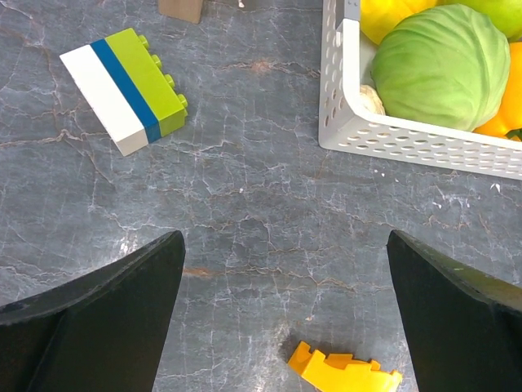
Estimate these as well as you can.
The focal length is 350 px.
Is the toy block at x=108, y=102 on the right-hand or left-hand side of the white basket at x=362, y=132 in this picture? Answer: Left
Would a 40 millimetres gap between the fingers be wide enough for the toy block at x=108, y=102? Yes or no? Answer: Yes
